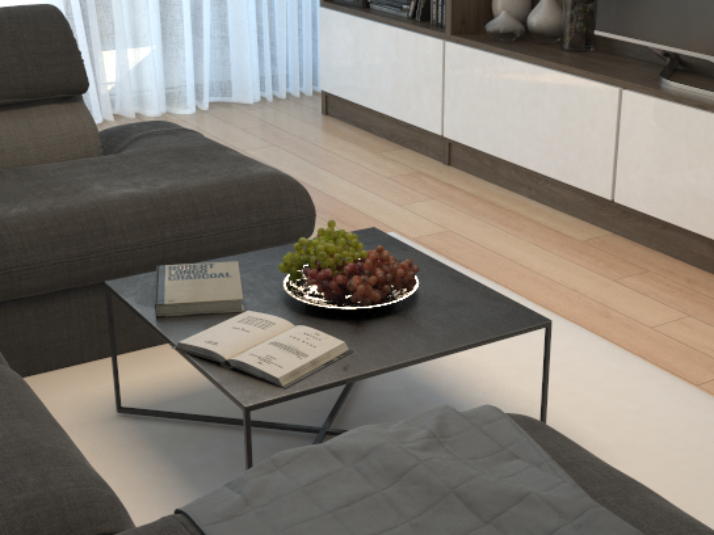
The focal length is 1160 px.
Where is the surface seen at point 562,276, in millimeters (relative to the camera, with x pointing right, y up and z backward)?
(634, -26, -3561)

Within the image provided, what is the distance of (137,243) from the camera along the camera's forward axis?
294cm

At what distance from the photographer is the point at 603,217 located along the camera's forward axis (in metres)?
3.96

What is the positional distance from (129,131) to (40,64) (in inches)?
14.1

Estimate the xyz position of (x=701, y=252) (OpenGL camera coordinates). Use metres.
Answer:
(1.08, 0.05, -3.59)

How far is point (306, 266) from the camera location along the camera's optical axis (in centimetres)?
255

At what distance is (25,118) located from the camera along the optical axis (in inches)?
135

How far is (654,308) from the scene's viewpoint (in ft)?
10.9

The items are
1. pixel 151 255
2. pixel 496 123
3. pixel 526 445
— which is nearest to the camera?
pixel 526 445

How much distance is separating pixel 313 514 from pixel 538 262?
221 centimetres

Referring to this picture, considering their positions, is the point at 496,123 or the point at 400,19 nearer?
the point at 496,123

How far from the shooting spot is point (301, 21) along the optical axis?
5751 mm

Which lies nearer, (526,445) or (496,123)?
(526,445)

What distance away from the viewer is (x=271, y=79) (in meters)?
5.67

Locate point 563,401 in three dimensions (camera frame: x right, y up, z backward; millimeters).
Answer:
(495, -322, -2760)

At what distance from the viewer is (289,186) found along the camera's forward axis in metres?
3.15

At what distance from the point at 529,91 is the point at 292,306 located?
6.41 feet

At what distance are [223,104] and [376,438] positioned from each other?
165 inches

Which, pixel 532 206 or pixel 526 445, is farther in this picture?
pixel 532 206

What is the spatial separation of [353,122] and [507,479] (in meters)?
3.82

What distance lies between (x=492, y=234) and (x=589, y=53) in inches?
31.9

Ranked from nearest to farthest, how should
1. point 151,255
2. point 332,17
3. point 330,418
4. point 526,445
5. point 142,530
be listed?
point 142,530
point 526,445
point 330,418
point 151,255
point 332,17

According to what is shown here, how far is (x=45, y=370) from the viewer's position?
294cm
